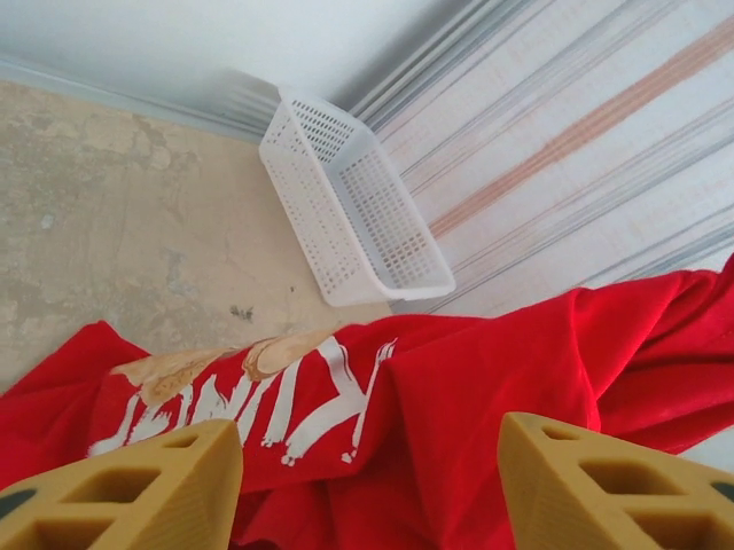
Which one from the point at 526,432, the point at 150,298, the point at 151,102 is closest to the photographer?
the point at 526,432

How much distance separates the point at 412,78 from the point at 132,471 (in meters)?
0.80

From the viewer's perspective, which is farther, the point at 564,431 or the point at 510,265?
the point at 510,265

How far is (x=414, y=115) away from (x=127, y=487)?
792mm

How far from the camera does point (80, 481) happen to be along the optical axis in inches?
2.63

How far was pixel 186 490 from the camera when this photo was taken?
6.8cm

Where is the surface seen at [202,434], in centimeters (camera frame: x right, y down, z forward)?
(-2.9, 3.0, 8.2)

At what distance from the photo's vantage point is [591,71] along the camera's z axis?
0.65m

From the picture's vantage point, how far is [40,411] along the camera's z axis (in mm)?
268

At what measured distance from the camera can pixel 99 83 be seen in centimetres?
50.5

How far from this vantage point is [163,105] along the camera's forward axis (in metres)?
0.57

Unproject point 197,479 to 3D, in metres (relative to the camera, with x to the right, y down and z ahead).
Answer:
(-0.027, 0.034, 0.072)

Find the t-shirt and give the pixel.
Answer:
[528, 378]

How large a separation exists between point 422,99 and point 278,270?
423 millimetres

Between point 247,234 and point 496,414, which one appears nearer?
point 496,414

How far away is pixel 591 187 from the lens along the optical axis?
0.66 metres

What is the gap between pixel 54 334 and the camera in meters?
0.33

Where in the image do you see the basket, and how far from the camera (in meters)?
[357,212], 0.813 meters

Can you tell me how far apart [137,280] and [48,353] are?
4.09 inches
